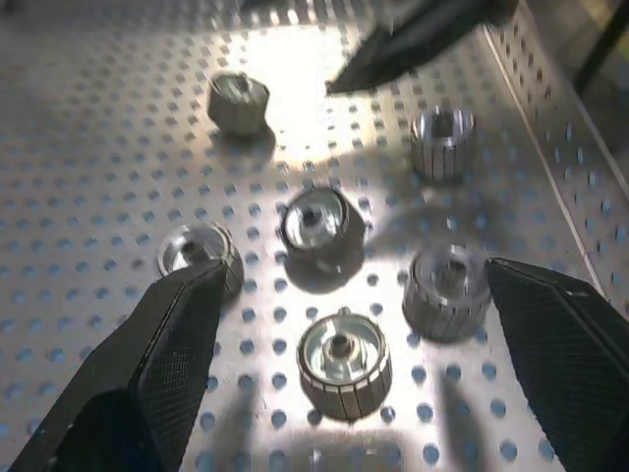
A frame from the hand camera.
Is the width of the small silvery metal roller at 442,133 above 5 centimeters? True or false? False
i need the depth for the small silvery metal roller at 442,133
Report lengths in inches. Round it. 8
